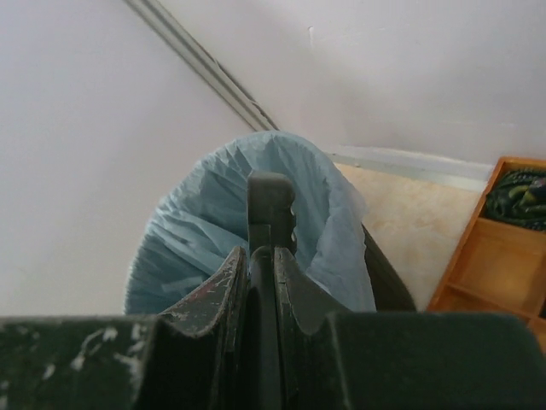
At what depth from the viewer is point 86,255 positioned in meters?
0.57

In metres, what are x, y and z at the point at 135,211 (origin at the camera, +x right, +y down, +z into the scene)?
(-0.247, 0.006, 0.599)

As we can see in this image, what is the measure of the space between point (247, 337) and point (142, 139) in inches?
21.40

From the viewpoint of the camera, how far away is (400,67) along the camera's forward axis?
15.08 inches

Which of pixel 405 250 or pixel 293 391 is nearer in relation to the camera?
pixel 293 391

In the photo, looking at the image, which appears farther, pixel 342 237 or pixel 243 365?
pixel 342 237

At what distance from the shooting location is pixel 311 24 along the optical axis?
0.40 meters

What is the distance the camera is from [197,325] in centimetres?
6.8

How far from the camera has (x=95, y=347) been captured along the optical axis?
0.103ft

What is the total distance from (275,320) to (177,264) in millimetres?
284

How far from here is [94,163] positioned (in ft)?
1.76

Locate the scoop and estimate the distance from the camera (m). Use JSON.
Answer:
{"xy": [271, 205], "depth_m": 0.185}

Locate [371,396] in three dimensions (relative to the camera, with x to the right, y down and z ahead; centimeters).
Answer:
(0.9, 1.7, 2.9)

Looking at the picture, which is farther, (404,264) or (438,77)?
(404,264)

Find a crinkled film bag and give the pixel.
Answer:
[196,222]

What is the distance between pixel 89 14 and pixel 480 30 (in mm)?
507

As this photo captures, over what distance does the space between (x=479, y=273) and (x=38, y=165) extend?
609 mm

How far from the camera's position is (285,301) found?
0.09 meters

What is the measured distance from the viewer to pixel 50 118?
0.49m
